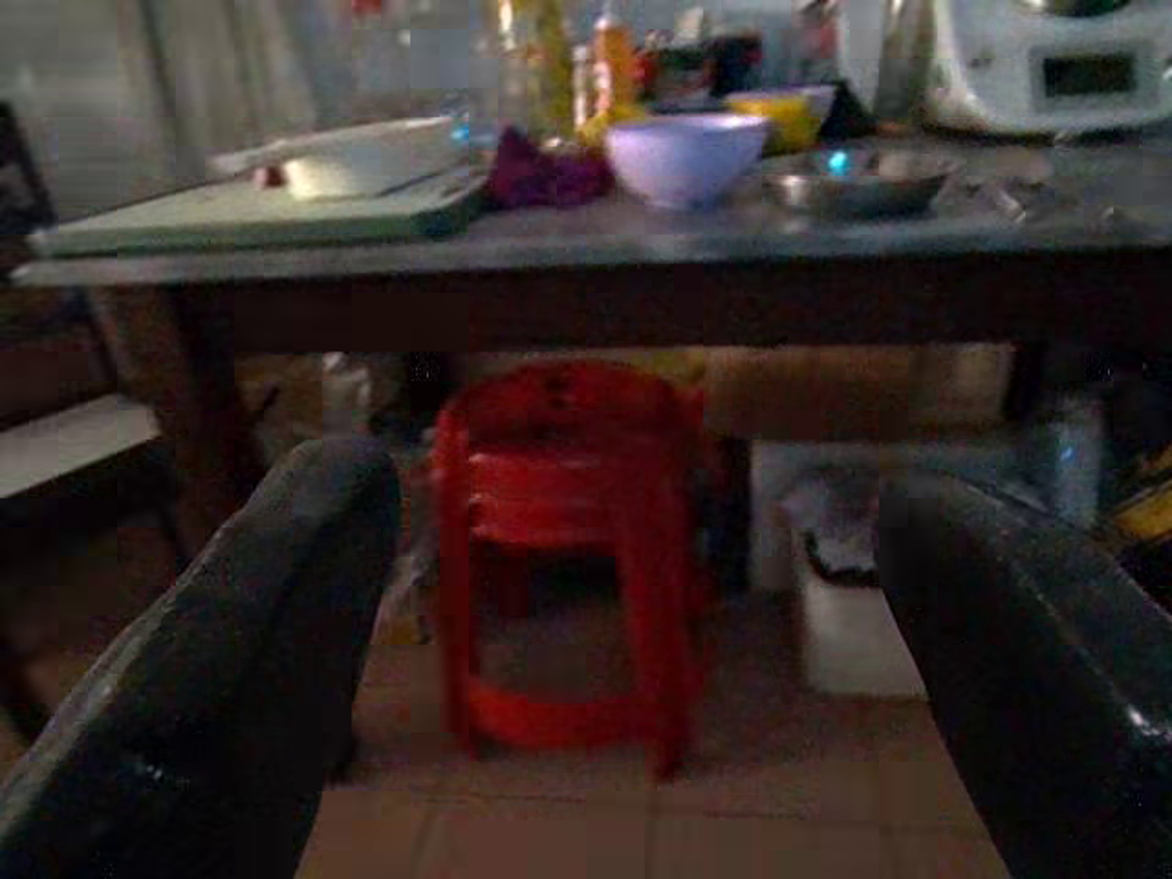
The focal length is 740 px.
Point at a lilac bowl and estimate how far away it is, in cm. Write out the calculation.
Position in the image: (678, 163)
Edge pixels: (611, 167), (759, 157)
Apparent span = √((759 − 611)² + (167 − 157)²) = 148 px
Actual span ≈ 12.2 cm
Depth = focal length × actual span ÷ apparent span = 740 × 12.2 ÷ 148 = 61.0 cm
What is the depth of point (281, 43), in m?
1.053
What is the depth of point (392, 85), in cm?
107.6
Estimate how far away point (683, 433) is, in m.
0.861
